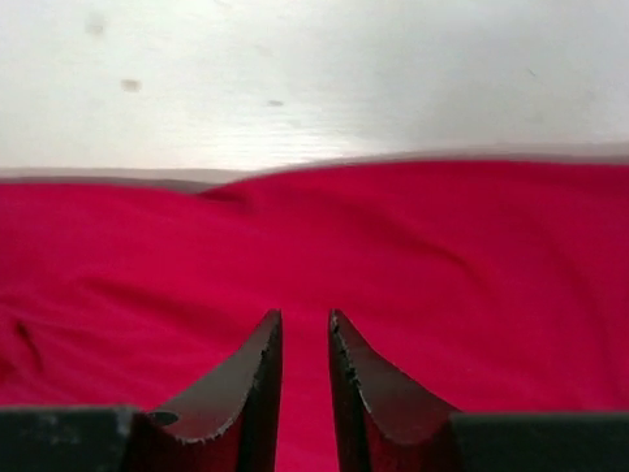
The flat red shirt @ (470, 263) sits 197 millimeters from the camera.
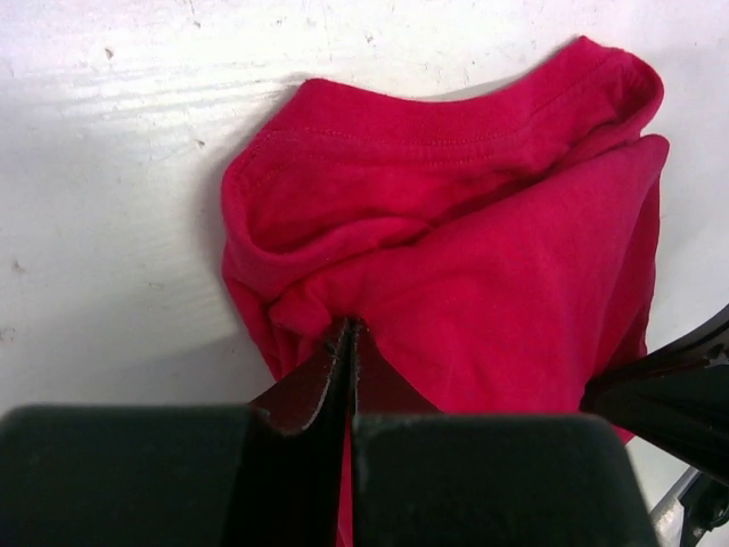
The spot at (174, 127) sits 114 millimeters from the camera.
